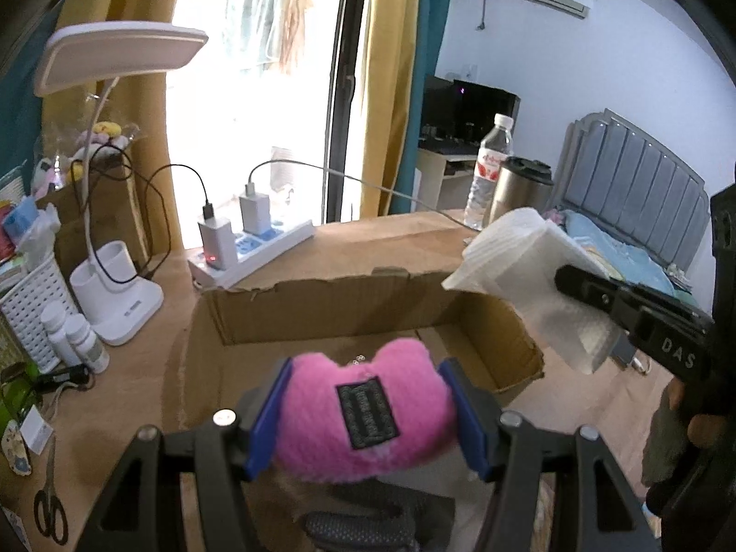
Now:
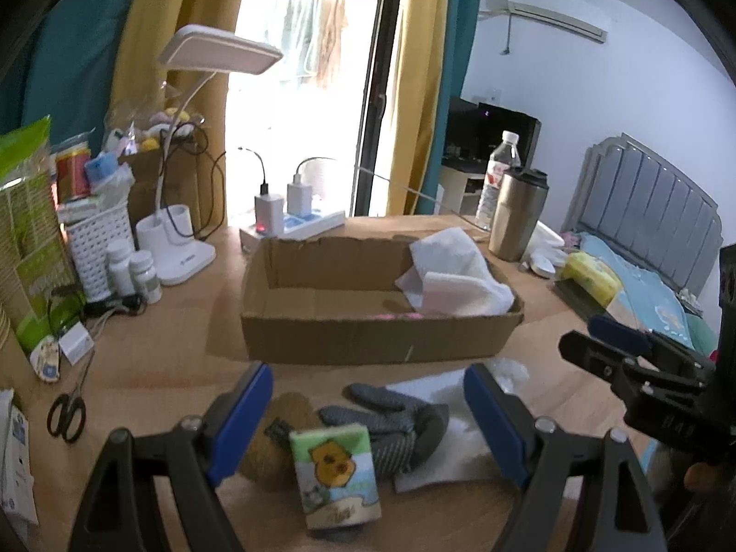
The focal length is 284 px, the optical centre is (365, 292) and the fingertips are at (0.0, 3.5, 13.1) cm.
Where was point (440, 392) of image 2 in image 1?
[443, 481]
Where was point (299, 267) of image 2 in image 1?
[257, 320]
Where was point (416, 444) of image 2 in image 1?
out of view
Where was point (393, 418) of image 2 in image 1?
[391, 525]
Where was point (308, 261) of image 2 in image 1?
[266, 312]
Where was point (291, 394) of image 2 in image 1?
[266, 506]
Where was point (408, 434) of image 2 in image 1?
[411, 548]
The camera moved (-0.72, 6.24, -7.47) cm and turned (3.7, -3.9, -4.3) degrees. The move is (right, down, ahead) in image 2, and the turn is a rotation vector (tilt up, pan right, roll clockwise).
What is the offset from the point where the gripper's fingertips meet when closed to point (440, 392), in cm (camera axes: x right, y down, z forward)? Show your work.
Same point in image 1: (443, 481)
Lens distortion: too large to triangulate
Depth by eye ≈ 23.2 cm
Right of the camera ≈ 6.5 cm
Down from the camera ≈ 8.7 cm
Offset = (right, down, depth) − fingertips = (6.5, 8.7, 23.2) − (0.0, 3.5, 13.1) = (6.5, 5.2, 10.1) cm
Between the fingers? no
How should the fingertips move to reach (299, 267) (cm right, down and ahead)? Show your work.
Same point in image 1: (257, 320)
Lens distortion: small
With the camera's turn undone = (257, 320) rotated by (-3.7, 3.9, 4.3) degrees = (275, 330)
Shift in y = 330 − 267 = 63 px
Pixels from centre = 330 − 292 = 38 px
Depth = (focal length × move down − pixels from centre × move ahead) / shift = (284 × 6.24 − 38 × (-7.47)) / 63 = (1772.16 − (-283.86)) / 63 = 2056.02 / 63 = 32.6 cm
Right of the camera ≈ -7.7 cm
Down from the camera ≈ -3.0 cm
Offset = (right, down, depth) − fingertips = (-7.7, -3.0, 32.6) − (0.0, 3.5, 13.1) = (-7.7, -6.5, 19.5) cm
Between the fingers? no
